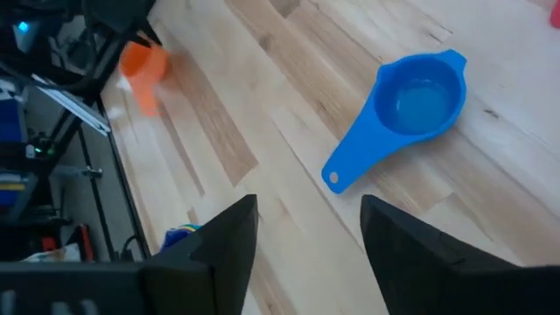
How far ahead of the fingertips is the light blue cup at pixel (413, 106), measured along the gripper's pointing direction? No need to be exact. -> 144 mm
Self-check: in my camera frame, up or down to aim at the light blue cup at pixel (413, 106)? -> up
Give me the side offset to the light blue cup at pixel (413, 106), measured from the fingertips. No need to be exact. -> right: 98 mm
